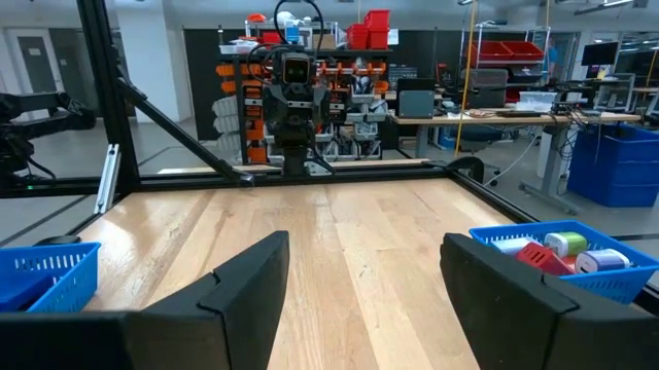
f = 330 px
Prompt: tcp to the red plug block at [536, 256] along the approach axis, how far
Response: about 20.6 cm

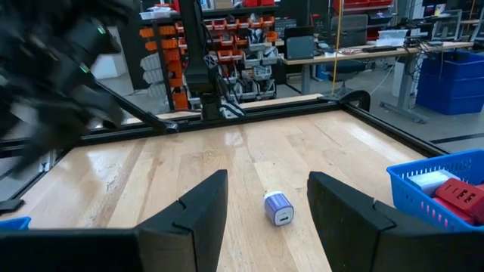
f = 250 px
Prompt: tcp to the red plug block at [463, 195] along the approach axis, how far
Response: about 12.9 cm

